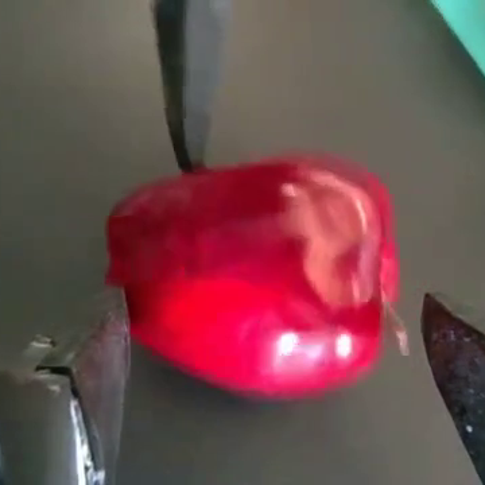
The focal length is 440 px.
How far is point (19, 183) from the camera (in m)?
0.179
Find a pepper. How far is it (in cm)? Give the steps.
Position in the image: (260, 275)
Edge pixels: (239, 166), (270, 397)
Apparent span = √((270 - 239)² + (397 - 166)²) = 233 px
Actual span ≈ 6.2 cm
Depth = focal length × actual span / apparent span = 440 × 6.2 / 233 = 11.7 cm
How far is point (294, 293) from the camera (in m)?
0.106
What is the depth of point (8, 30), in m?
0.215
